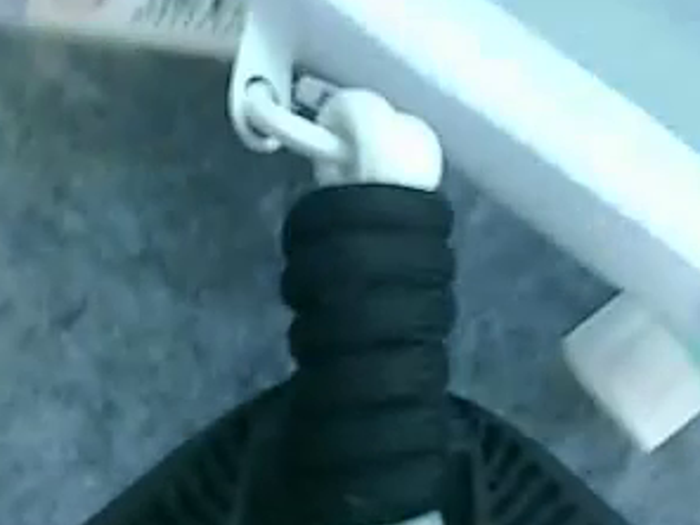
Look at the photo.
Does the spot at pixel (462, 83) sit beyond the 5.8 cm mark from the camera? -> Yes.
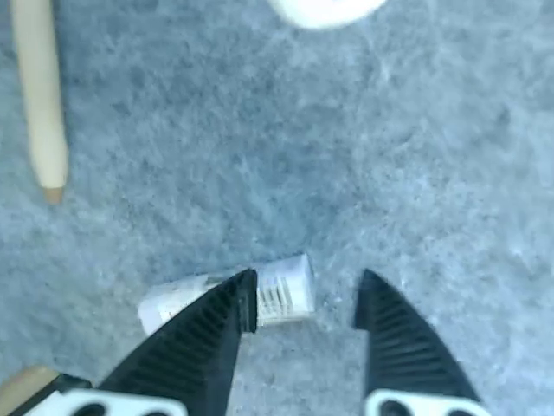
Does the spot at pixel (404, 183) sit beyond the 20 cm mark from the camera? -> No.
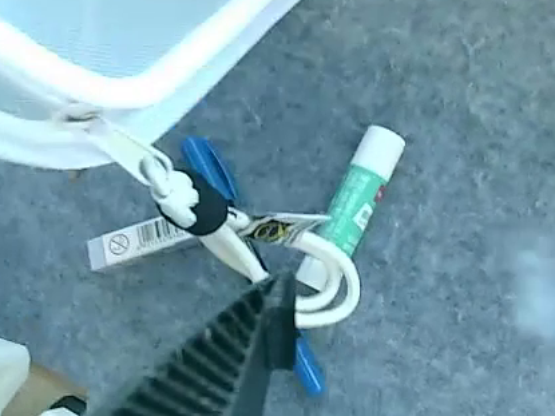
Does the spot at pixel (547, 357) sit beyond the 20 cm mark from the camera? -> Yes.
